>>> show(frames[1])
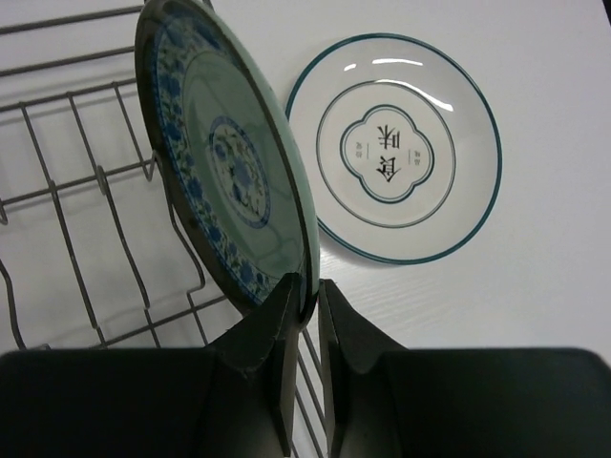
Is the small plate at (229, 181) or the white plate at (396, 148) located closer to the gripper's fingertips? the small plate
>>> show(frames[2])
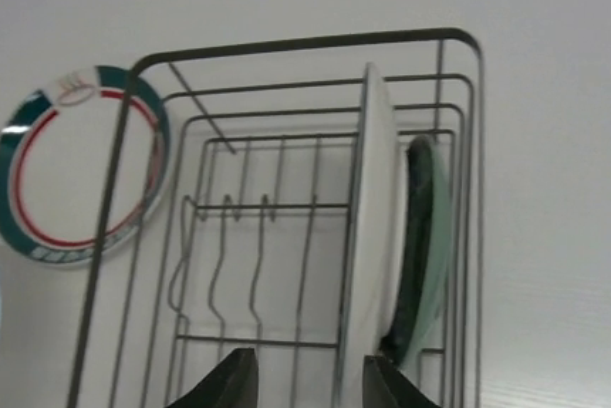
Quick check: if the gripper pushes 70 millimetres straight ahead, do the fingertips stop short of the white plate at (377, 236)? yes
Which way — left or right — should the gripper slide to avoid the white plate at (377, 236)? left
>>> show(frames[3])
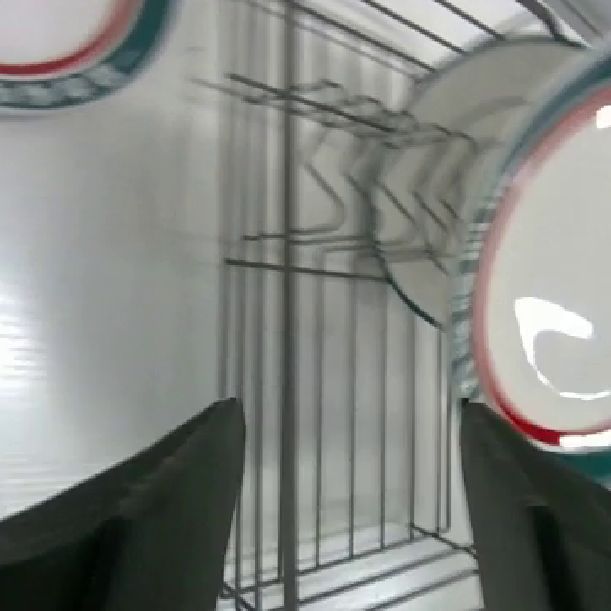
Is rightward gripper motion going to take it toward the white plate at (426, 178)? yes
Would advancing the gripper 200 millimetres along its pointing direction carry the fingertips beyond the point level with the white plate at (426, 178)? no
